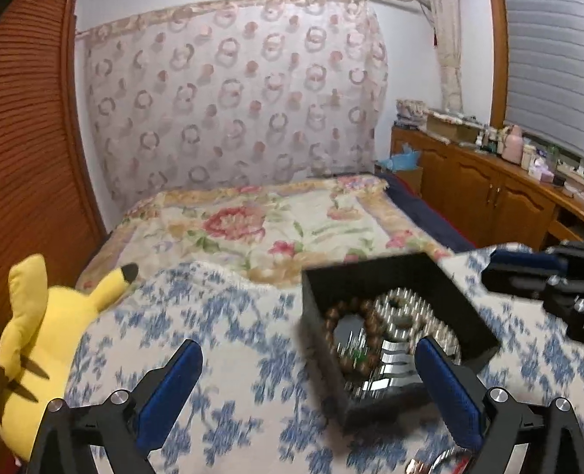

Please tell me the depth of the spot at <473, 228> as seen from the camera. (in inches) It's about 53 inches away.
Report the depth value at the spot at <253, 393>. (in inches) 7 inches or so.
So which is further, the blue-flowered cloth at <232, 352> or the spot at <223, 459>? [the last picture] The blue-flowered cloth at <232, 352>, it's more distant.
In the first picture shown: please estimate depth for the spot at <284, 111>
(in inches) Approximately 72 inches.
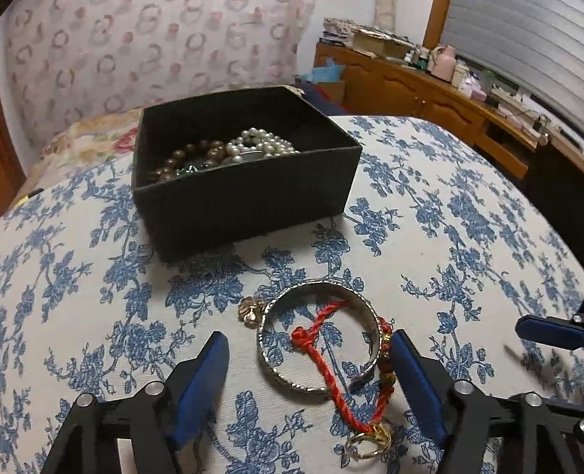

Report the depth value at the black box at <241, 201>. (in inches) About 6 inches from the camera.
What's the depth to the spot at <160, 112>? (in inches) Somewhere near 7 inches.
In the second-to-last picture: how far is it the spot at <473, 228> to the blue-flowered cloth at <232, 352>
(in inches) 64 inches
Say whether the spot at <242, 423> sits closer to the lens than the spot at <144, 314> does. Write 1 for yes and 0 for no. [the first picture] 1
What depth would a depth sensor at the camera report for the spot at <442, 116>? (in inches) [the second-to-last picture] I'd estimate 56 inches.
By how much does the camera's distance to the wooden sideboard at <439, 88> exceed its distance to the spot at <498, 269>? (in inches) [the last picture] 36 inches behind.
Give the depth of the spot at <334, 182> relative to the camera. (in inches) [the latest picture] The camera is 6 inches from the spot at <334, 182>.
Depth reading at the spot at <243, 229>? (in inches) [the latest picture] Depth: 6 inches.
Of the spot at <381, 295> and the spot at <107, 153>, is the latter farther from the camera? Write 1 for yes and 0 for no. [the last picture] 1
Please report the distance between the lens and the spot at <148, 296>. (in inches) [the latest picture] The camera is 5 inches from the spot at <148, 296>.
